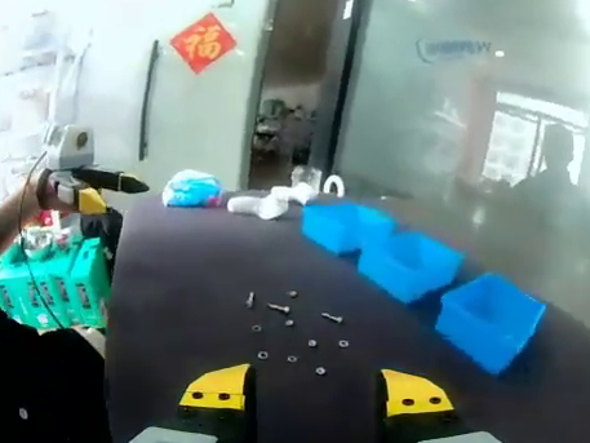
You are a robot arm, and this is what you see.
**Question:** Looking from the camera, how much further away is the spot at pixel column 207, row 61 than the spot at pixel column 363, row 417 (millimeters)? A rough figure will do. Format: JSON
**Answer:** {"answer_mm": 1304}

**Question:** What depth would a depth sensor at the camera report for the spot at pixel column 424, row 375 (millimeters)? A rough figure will do. Format: JSON
**Answer:** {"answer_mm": 225}

**Question:** is the spot at pixel column 203, row 30 more distant from the lens than the spot at pixel column 366, row 269
Format: JSON
**Answer:** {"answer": true}

